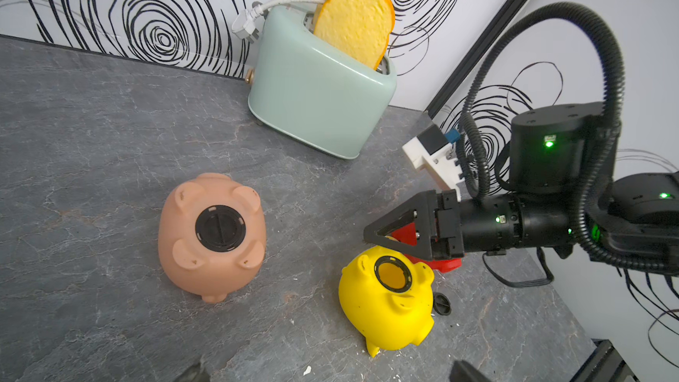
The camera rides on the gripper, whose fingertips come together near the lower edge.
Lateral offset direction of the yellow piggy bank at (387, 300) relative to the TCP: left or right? right
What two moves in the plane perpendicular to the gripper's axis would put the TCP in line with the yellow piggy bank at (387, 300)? right by 0.063 m and down by 0.105 m
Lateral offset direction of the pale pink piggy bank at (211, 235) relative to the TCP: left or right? left
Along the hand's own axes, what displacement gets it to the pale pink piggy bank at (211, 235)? left by 0.107 m, down by 0.027 m and forward by 0.146 m
